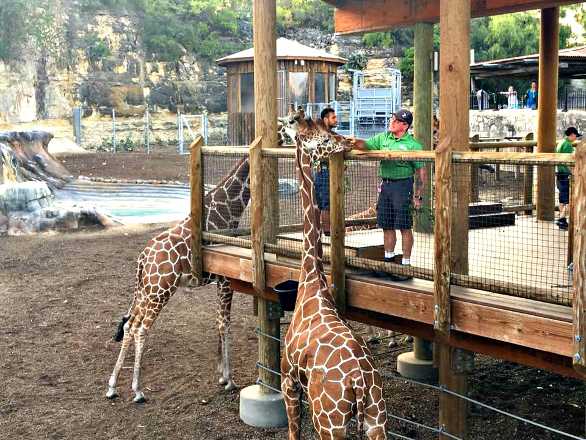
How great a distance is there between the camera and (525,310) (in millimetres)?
4250

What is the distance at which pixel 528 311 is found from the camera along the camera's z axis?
4227mm

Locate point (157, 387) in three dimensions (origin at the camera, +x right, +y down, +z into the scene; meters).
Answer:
(-1.37, 1.69, 7.53)

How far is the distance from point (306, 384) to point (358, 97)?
21.9 m

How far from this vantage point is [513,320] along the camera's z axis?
169 inches

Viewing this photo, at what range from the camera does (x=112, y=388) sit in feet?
23.7

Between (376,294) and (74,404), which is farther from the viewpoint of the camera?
(74,404)

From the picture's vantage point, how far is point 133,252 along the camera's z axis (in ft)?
44.0

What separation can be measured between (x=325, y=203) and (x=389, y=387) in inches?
78.5

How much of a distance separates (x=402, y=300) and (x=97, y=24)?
1296 inches

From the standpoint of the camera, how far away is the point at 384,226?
5.23 metres

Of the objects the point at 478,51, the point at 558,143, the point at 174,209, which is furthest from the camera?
the point at 478,51

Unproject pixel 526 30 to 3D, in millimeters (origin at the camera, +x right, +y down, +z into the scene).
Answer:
(11734, -9494, 37406)

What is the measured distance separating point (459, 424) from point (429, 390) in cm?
240

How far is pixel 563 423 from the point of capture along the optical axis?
647 centimetres

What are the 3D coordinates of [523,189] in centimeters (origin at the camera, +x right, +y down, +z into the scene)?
(268, -35, 866)

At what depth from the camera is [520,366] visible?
8.12m

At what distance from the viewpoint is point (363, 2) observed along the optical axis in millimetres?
8180

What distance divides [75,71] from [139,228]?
20349 millimetres

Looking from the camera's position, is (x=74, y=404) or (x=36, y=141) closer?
(x=74, y=404)

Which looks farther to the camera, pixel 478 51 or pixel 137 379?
pixel 478 51

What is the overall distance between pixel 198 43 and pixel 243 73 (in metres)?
13.2

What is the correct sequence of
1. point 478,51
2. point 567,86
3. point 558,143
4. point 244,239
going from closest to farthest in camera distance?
point 244,239, point 558,143, point 567,86, point 478,51
